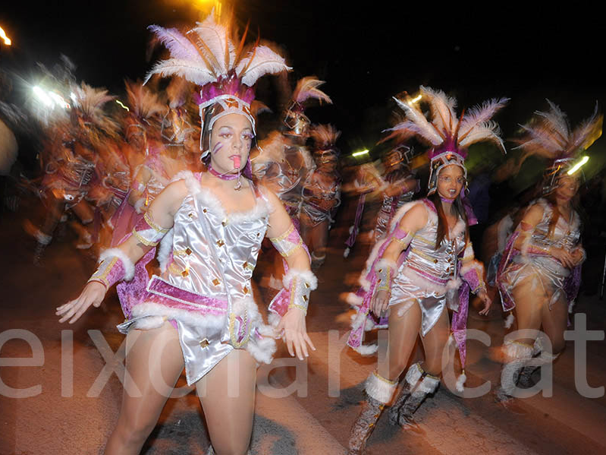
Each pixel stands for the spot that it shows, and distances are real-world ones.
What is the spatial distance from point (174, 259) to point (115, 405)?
2.18m

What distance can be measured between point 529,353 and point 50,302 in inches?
233

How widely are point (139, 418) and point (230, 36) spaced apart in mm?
2104

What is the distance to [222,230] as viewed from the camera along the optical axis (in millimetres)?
2408

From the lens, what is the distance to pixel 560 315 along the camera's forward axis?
4.54 m

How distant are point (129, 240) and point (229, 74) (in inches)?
42.2

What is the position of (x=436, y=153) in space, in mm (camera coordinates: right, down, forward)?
(1133, -631, 3927)

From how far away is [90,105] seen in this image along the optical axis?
8.27 metres

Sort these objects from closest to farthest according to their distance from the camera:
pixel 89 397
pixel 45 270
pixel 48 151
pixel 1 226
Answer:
pixel 89 397 → pixel 45 270 → pixel 48 151 → pixel 1 226

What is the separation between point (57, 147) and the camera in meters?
9.00

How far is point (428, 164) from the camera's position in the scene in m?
9.77

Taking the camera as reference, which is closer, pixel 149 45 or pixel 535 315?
pixel 149 45

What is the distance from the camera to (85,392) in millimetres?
4040

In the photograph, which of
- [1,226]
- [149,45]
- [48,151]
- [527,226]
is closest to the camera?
[149,45]

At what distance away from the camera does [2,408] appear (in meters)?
3.60

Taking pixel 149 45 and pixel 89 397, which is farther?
pixel 89 397

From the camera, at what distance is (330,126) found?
9135 mm

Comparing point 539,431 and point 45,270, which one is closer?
point 539,431

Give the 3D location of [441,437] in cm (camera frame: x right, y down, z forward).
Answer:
(120, 181, 399)

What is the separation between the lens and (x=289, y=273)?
2556mm

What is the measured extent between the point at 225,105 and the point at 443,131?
2.16m

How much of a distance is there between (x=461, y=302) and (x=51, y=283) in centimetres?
620

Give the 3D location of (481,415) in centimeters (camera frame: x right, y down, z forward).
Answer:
(172, 181, 445)
